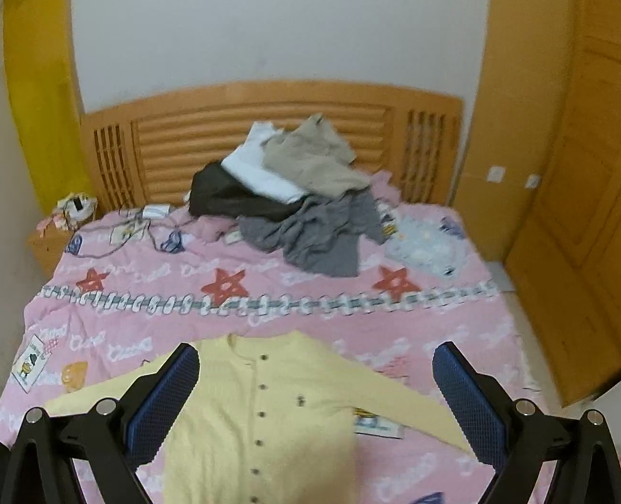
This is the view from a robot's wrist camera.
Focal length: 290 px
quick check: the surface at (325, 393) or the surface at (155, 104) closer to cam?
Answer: The surface at (325, 393)
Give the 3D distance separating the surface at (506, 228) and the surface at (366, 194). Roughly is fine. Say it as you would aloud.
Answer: Nine hundred eighty-five millimetres
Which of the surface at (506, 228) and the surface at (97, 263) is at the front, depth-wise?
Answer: The surface at (97, 263)
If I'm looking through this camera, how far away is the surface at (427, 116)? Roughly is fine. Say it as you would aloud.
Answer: One thousand eighty-five millimetres
